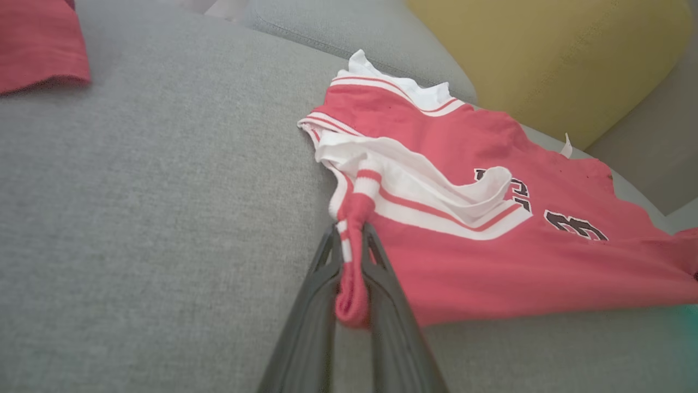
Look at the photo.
- camera to point 596,325 distance pls
Say it as you would aloud.
- nineteen centimetres
- camera to point 54,188 distance pls
Say it as you would aloud.
- eleven centimetres
- camera to point 439,344 distance pls
Say it as you would aloud.
- fourteen centimetres
- camera to point 61,274 distance pls
Say it as you would aloud.
- ten centimetres
- camera to point 498,280 distance pls
Say it as you would aloud.
- fourteen centimetres
- camera to point 441,110 distance pls
Say it as you would aloud.
- twenty-eight centimetres
